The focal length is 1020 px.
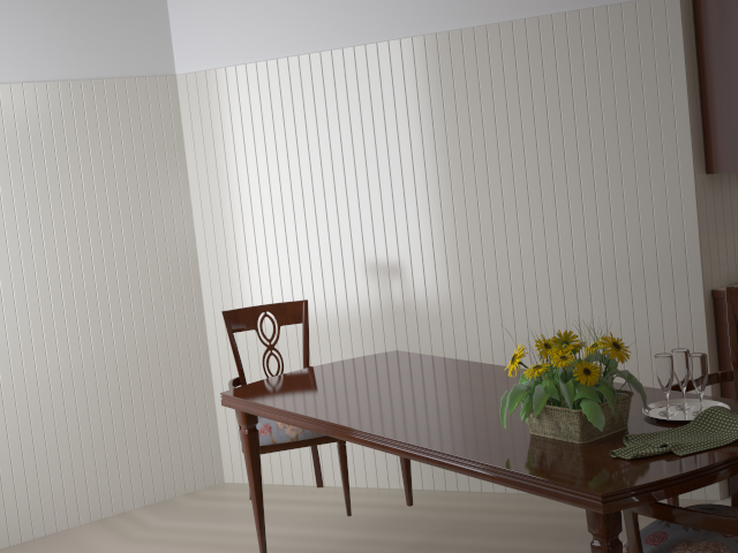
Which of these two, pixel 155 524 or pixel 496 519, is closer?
pixel 496 519

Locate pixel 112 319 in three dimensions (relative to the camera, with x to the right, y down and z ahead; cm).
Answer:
(-115, 19, 452)

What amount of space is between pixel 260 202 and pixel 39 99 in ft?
3.49

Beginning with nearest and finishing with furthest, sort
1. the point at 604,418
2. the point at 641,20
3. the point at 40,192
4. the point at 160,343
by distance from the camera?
the point at 604,418
the point at 641,20
the point at 40,192
the point at 160,343

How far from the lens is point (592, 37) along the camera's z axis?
13.1 ft

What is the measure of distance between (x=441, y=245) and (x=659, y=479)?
2316mm

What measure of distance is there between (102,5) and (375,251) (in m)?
1.64

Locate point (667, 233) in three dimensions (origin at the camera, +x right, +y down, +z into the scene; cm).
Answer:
(114, -17, 401)

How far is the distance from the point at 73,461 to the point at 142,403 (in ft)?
1.31

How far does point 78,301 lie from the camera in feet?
14.5

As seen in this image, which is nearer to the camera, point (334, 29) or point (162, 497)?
point (334, 29)

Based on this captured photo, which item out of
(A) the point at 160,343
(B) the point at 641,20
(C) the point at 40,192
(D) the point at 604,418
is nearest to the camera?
(D) the point at 604,418

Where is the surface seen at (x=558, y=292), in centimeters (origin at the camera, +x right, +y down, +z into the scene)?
(76, 6, 419)

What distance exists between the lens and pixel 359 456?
15.1ft

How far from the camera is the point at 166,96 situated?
4642 millimetres

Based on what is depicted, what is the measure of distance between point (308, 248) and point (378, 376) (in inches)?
53.0

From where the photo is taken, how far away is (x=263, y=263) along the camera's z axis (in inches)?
183

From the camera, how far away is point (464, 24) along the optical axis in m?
4.17

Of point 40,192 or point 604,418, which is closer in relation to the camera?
point 604,418

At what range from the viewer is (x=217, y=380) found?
4.82 m

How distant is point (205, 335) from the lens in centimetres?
480

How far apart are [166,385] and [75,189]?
100 centimetres

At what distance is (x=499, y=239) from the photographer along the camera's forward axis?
4.24 metres
